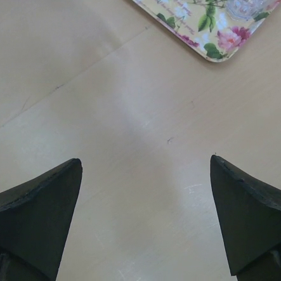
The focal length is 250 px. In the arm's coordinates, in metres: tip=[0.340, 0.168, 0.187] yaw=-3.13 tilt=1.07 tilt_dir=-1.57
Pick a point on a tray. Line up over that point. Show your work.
Tray: pixel (203, 21)
Where the gripper would land: (148, 172)
Offset right in the image ≈ 0.074 m
Offset up in the image ≈ 0.195 m
Image right, in the arm's axes = (cos(yaw), sin(yaw)) = (cos(-3.13), sin(-3.13)) = (-1.000, -0.012)
Image up, in the arm's axes = (-sin(yaw), cos(yaw)) = (0.012, -1.000)
Move = offset right × image right + offset up × image up = 0.074 × (-1.000, -0.012) + 0.195 × (0.012, -1.000) = (-0.072, -0.196) m
Target = tip + move = (0.340, 0.168) + (-0.072, -0.196) = (0.268, -0.028) m
Distance to move = √((-0.072)² + (-0.196)²) = 0.209 m
Lined up to begin with (within 0.02 m)? 0.209 ≥ 0.02, so no
